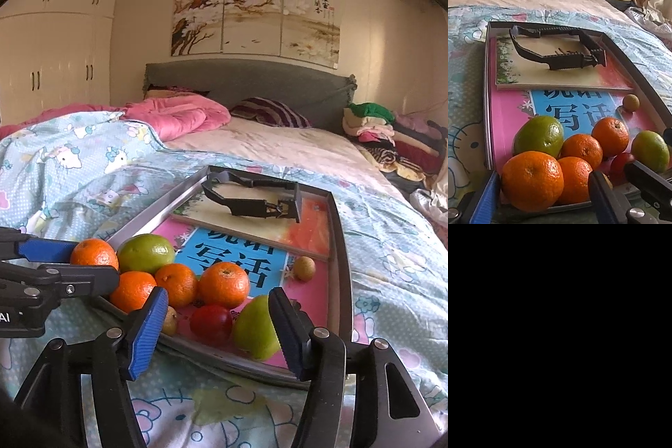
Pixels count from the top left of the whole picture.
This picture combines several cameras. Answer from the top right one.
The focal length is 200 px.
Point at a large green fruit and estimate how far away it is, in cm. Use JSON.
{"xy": [538, 136], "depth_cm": 15.4}
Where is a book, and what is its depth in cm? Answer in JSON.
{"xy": [535, 77], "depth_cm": 25.3}
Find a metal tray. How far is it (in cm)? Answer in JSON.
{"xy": [487, 103], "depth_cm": 18.3}
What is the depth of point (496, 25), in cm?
31.0
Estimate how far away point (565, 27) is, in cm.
33.4
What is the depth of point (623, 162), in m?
0.176
